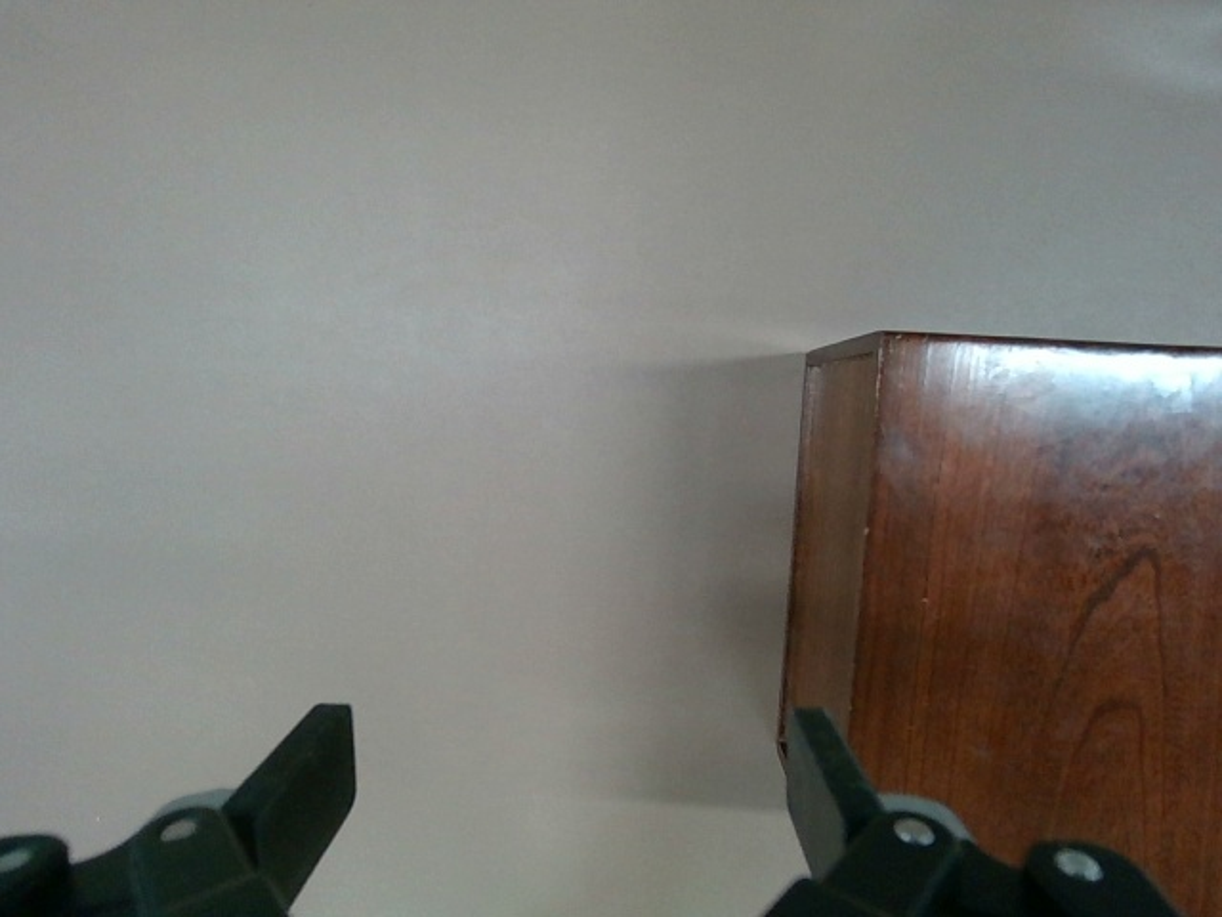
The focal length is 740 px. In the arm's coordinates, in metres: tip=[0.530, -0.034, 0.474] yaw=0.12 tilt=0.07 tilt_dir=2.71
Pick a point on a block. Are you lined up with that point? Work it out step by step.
Block: pixel (1007, 581)
Going straight down, the gripper lands at: (638, 509)
Offset right in the image ≈ 0.216 m
Offset up in the image ≈ -0.020 m
Image right, in the arm's axes = (cos(yaw), sin(yaw)) = (cos(0.12), sin(0.12)) = (0.993, 0.120)
Image up, in the arm's axes = (-sin(yaw), cos(yaw)) = (-0.120, 0.993)
Move = offset right · image right + offset up · image up = 0.216 · (0.993, 0.120) + (-0.020) · (-0.120, 0.993) = (0.217, 0.006) m
Target = tip + move = (0.530, -0.034) + (0.217, 0.006) = (0.747, -0.028) m
Length of the move = √(0.217² + 0.006²) = 0.217 m
Lined up (within 0.02 m)? 0.217 ≥ 0.02, so no
